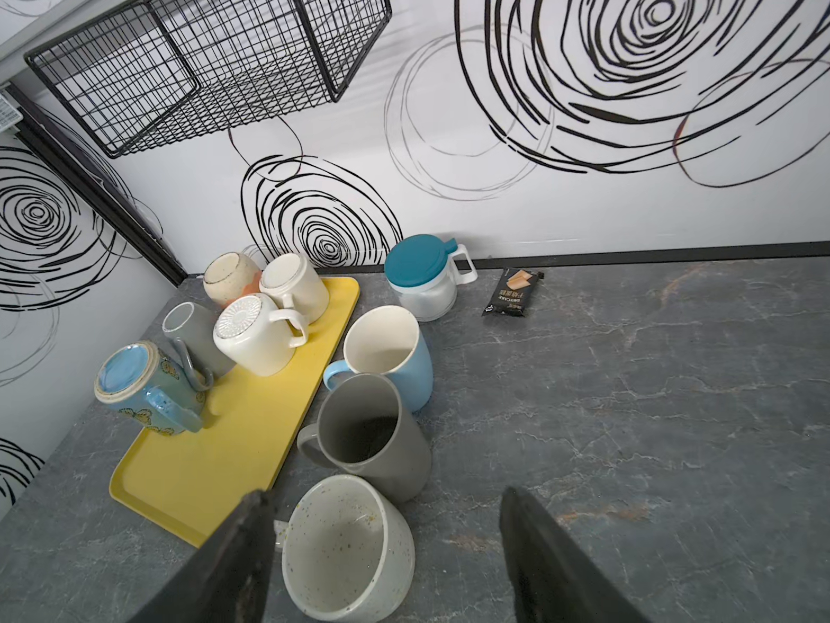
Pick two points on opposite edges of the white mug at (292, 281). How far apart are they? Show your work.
Actual size ≈ 10.9 cm
Edge pixels: (269, 263), (326, 309)
Apparent size = √((326 - 269)² + (309 - 263)²) = 73 px
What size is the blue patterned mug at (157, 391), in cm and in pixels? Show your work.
Actual size ≈ 13.6 cm
Edge pixels: (107, 360), (200, 417)
Apparent size = √((200 - 107)² + (417 - 360)²) = 109 px
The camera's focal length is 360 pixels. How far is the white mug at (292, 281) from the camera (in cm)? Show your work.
Depth = focal length · actual size / apparent size = 360 · 10.9 / 73 = 53.8 cm
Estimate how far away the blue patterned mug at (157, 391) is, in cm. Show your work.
Depth = focal length · actual size / apparent size = 360 · 13.6 / 109 = 44.9 cm
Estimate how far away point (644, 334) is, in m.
0.38
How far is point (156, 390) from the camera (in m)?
0.45
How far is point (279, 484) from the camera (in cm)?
41.8
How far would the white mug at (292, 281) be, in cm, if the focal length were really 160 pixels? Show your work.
Depth = focal length · actual size / apparent size = 160 · 10.9 / 73 = 23.9 cm
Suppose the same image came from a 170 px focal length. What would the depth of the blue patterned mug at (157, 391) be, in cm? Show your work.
Depth = focal length · actual size / apparent size = 170 · 13.6 / 109 = 21.2 cm
